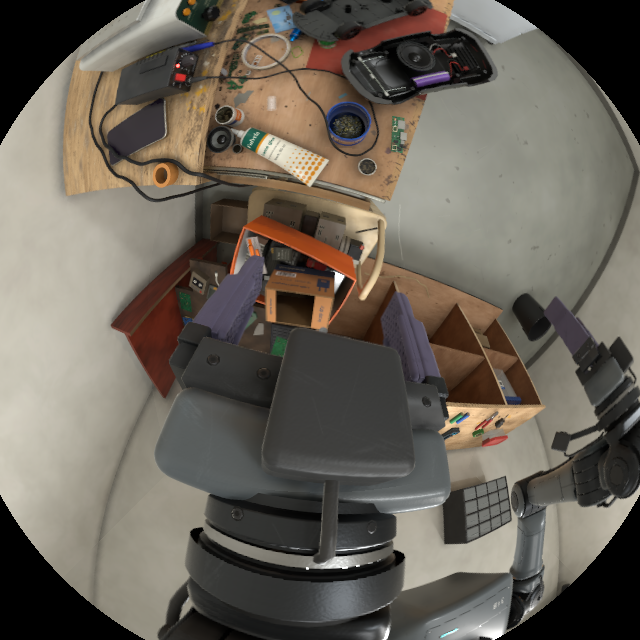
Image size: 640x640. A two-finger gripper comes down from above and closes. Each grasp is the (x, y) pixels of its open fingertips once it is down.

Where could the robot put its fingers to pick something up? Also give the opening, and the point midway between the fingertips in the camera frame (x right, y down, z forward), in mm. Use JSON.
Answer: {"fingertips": [[364, 180], [369, 153]], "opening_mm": 47, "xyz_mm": [72, -237, 277]}

